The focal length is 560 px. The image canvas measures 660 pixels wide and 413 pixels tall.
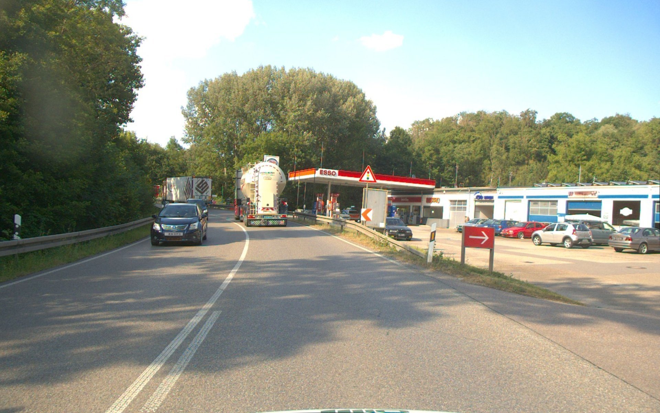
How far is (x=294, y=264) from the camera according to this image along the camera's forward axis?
14.1 metres

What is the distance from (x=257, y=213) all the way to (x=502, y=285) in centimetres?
2214

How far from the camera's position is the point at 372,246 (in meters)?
19.0

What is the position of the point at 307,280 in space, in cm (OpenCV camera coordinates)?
(-56, 148, 1116)

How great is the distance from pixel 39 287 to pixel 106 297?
2.07 meters

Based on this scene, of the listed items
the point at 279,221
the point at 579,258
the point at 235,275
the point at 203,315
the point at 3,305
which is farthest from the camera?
the point at 279,221

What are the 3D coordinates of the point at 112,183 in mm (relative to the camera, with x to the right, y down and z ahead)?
(-9609, -802, 23936)

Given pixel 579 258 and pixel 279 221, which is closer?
pixel 579 258

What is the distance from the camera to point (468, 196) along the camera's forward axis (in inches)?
2392

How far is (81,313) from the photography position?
7.75m

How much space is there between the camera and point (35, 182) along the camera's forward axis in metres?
18.5

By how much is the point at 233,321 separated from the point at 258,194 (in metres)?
26.1

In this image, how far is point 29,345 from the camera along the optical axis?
19.7 ft

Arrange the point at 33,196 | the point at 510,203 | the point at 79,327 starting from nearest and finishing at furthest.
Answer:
the point at 79,327 → the point at 33,196 → the point at 510,203

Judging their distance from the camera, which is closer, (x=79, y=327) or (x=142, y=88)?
(x=79, y=327)

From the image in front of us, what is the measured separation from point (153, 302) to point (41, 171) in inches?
636

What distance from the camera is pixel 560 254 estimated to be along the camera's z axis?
1155 inches

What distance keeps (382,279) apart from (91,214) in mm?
16744

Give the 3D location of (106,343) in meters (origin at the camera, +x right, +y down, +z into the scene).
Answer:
(-2.55, 1.49, 6.18)

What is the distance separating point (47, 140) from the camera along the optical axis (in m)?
20.2

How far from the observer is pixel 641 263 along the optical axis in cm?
2490

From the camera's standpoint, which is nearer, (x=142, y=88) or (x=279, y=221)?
(x=279, y=221)

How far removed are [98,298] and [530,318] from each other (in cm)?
678
